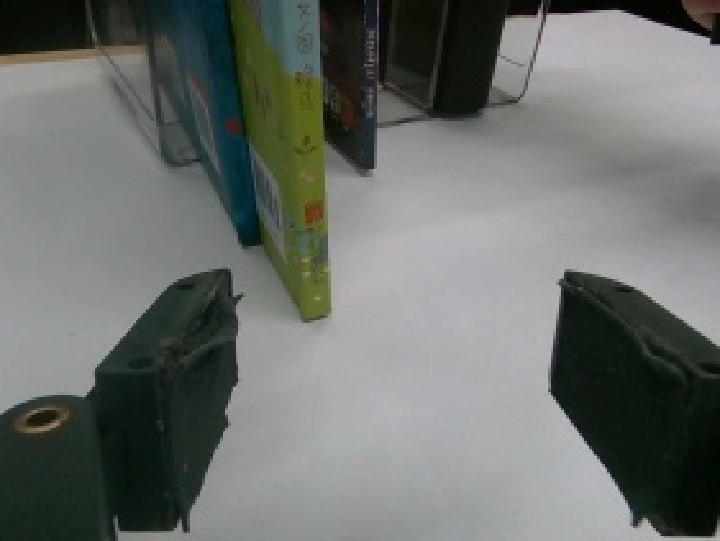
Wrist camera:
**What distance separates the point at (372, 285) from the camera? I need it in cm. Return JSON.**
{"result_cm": 26.3}

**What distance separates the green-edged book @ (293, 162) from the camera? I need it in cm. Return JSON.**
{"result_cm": 18.5}

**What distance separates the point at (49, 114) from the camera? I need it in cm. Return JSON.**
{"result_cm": 37.4}

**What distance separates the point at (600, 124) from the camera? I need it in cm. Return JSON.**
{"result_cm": 43.6}

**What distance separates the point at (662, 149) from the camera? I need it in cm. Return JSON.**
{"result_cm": 40.7}

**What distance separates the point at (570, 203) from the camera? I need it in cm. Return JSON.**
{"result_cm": 33.7}

